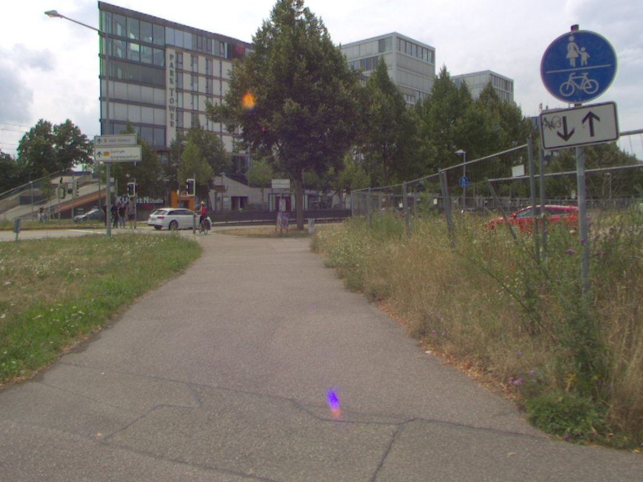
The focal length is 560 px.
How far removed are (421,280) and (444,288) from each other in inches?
11.5

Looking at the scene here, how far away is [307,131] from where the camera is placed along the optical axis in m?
30.9

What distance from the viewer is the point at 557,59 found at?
5027 millimetres

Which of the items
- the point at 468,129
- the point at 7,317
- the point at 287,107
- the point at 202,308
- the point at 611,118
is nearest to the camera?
the point at 611,118

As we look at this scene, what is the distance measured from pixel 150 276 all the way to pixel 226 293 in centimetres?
222

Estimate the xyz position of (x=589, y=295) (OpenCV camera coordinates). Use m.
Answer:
(1.81, 0.35, 3.97)

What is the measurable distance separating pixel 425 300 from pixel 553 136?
2.21m

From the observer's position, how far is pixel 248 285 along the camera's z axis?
1061 cm

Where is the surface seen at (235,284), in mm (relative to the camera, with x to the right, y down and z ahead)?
(-1684, 804, 10886)

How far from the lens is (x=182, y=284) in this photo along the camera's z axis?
35.7 ft

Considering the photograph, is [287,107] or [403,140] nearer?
[287,107]

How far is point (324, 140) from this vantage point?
31370mm

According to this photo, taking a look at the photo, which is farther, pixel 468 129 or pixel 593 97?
pixel 468 129

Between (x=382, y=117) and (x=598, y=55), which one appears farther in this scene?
(x=382, y=117)

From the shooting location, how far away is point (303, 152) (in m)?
31.0

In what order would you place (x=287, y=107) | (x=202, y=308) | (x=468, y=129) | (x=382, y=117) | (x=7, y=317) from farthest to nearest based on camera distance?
(x=468, y=129), (x=382, y=117), (x=287, y=107), (x=202, y=308), (x=7, y=317)

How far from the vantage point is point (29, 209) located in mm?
71702

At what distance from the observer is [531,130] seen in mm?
56746

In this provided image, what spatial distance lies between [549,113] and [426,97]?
48.2 meters

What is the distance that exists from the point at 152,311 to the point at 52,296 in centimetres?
176

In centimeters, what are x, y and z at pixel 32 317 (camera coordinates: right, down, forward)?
(-360, 92, 683)

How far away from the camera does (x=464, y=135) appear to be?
47.0 meters

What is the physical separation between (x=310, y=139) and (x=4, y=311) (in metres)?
25.1
